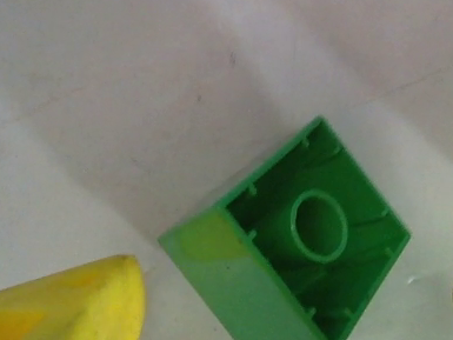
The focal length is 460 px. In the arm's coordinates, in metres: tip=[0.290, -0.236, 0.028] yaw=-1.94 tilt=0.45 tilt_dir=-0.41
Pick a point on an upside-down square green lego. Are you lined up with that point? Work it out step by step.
Upside-down square green lego: pixel (291, 237)
Going straight down, the gripper lands at: (298, 278)
Offset right in the picture ≈ -0.002 m
Offset up in the picture ≈ 0.012 m
Picture right, in the arm's axes = (cos(yaw), sin(yaw)) = (cos(-1.94), sin(-1.94)) = (-0.361, -0.933)
Picture up, in the arm's axes = (-sin(yaw), cos(yaw)) = (0.933, -0.361)
Move = offset right × picture right + offset up × picture up = -0.002 × (-0.361, -0.933) + 0.012 × (0.933, -0.361) = (0.012, -0.002) m
Goal = tip + move = (0.290, -0.236) + (0.012, -0.002) = (0.302, -0.238) m
Length of the move = √(0.012² + (-0.002)²) = 0.012 m
Lined up (within 0.02 m)? 0.012 < 0.02, so yes
